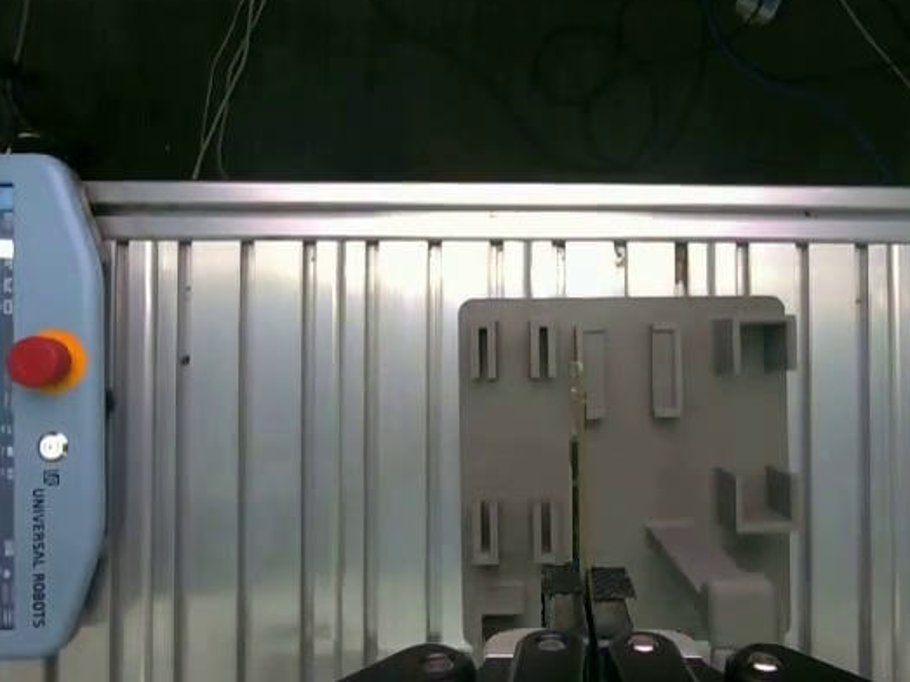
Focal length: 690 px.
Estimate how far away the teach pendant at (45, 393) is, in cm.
40.4
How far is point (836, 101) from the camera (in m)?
1.299
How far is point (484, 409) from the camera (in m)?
0.432
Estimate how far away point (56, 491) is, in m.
0.396
